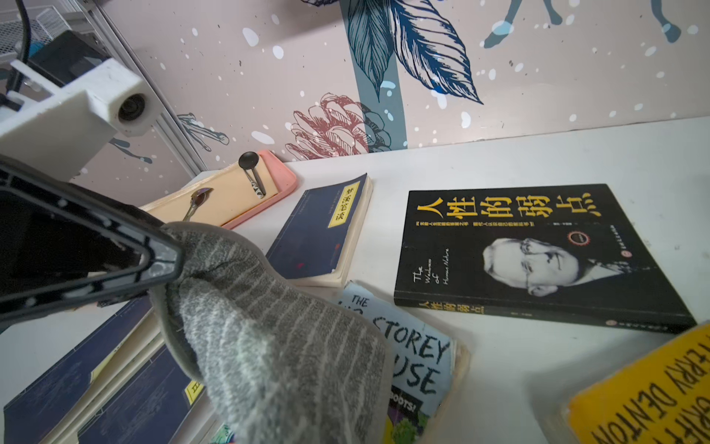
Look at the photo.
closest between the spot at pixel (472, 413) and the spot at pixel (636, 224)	spot at pixel (472, 413)
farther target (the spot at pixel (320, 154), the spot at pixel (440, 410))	spot at pixel (320, 154)
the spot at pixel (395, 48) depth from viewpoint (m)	0.43
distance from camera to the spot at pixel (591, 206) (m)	0.26
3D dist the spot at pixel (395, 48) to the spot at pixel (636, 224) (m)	0.40
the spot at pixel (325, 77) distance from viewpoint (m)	0.50
